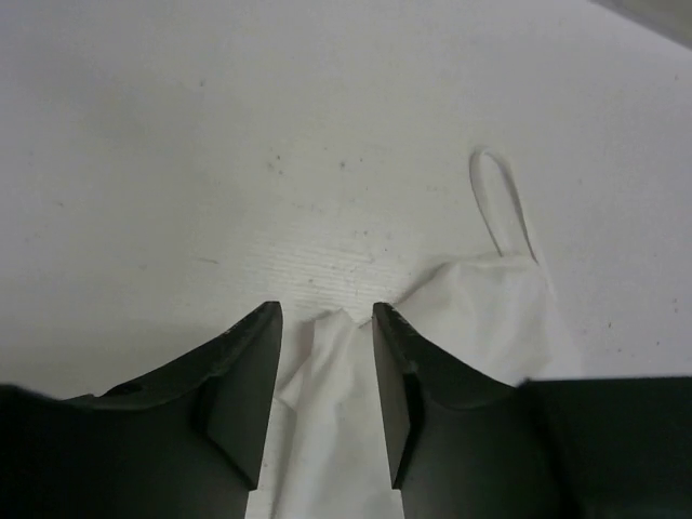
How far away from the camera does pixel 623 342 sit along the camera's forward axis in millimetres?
318

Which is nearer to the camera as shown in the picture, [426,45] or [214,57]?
[214,57]

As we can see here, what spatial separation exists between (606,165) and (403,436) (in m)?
0.35

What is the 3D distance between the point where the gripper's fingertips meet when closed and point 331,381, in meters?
0.10

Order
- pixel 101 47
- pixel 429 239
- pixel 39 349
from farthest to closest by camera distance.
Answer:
pixel 429 239 → pixel 101 47 → pixel 39 349

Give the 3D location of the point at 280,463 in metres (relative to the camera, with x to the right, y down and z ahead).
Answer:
(-0.031, 0.107, 0.227)

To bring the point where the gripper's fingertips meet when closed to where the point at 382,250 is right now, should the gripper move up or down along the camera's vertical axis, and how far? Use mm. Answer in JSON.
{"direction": "up", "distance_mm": 26}

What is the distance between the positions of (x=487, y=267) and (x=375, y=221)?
0.281 feet

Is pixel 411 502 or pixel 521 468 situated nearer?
pixel 521 468

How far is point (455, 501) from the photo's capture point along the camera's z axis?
0.06 metres

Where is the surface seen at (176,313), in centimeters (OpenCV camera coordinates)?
(-8.4, 2.5, 21.8)

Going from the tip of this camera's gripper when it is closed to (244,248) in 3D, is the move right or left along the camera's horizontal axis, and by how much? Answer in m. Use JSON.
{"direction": "left", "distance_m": 0.047}

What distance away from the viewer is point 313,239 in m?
0.25

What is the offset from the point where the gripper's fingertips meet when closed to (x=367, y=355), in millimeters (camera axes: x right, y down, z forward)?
(22, 36, 100)

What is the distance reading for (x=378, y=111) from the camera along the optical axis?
27.1cm

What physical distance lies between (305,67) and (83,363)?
0.21 m

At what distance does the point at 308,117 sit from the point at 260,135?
0.03 metres

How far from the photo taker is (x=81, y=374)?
201 millimetres

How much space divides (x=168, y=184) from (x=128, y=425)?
7.90 inches

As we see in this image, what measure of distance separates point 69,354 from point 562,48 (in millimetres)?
400

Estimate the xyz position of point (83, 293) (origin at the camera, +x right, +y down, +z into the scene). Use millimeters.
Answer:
(-125, 14, 206)

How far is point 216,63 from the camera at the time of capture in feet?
0.79

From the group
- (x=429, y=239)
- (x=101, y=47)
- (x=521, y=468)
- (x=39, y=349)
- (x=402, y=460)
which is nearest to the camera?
(x=521, y=468)

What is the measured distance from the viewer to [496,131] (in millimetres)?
301

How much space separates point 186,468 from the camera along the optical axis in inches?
2.46

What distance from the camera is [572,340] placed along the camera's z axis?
302mm

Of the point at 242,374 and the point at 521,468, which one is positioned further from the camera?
the point at 242,374
